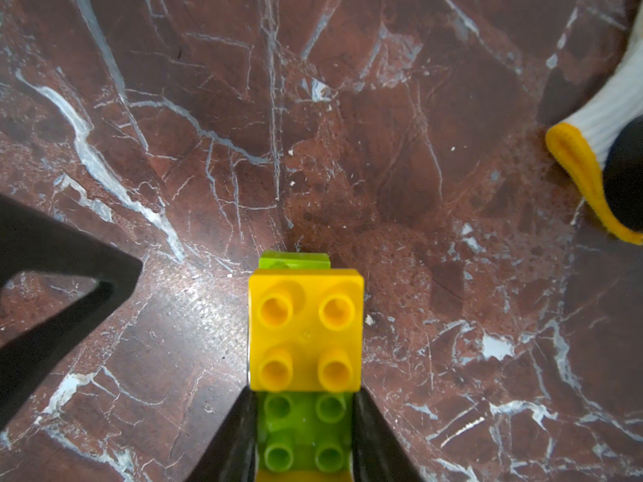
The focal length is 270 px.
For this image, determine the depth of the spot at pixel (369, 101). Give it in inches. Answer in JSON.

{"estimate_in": 5.8}

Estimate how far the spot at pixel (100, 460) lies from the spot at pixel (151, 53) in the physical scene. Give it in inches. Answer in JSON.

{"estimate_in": 9.4}

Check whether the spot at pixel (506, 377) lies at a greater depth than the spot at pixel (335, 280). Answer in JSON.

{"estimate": true}

